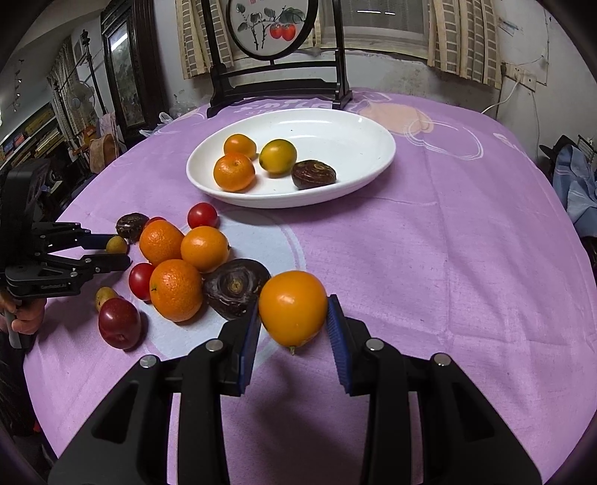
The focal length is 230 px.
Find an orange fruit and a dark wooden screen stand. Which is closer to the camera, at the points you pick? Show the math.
Orange fruit: pixel (293, 308), depth ~ 10.1 cm
Dark wooden screen stand: pixel (276, 86), depth ~ 47.6 cm
Compare the depths: 10.1 < 47.6
Closer to the camera: orange fruit
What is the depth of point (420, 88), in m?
0.760
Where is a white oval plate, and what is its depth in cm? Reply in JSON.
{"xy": [336, 138], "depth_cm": 30.2}
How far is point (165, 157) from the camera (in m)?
0.353
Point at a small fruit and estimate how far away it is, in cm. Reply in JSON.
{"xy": [116, 244], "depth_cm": 19.2}
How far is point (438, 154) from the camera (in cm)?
26.1
